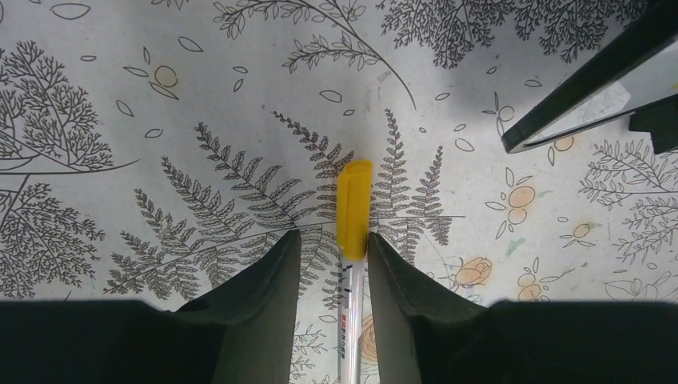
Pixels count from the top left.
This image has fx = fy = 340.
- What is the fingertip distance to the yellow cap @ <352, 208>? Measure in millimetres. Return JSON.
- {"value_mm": 19}
